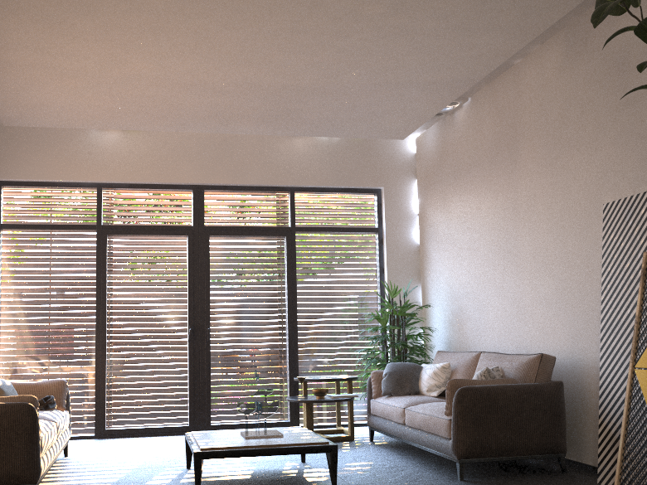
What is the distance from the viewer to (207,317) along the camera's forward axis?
8.53m

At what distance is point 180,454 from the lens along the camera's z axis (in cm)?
684

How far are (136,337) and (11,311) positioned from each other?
1.41 metres

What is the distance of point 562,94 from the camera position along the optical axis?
613cm

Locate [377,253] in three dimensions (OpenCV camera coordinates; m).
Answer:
(0.67, 0.14, 9.21)

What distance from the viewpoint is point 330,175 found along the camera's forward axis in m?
9.02

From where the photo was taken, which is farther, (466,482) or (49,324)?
(49,324)

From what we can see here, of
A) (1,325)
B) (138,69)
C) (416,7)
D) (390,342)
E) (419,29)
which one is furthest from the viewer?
(390,342)

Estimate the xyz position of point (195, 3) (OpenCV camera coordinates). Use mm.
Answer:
(-901, -1676, 5156)

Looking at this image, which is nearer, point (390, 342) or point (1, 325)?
point (1, 325)

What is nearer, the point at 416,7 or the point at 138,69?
the point at 416,7

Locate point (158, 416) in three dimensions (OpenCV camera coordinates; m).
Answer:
(-1.90, 2.00, 8.32)

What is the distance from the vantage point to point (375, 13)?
5.43m

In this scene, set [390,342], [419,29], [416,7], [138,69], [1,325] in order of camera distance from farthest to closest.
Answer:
[390,342] > [1,325] > [138,69] > [419,29] > [416,7]

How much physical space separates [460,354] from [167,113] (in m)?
3.85

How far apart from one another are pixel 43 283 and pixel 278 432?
3.85 meters

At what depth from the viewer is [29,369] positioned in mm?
8052

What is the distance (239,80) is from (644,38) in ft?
12.5

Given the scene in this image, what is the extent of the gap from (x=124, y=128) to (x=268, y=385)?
3401 mm

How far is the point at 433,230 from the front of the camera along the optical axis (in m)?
8.76

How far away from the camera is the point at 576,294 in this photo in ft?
19.4

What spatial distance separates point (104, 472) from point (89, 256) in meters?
3.12

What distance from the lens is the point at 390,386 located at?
7212mm
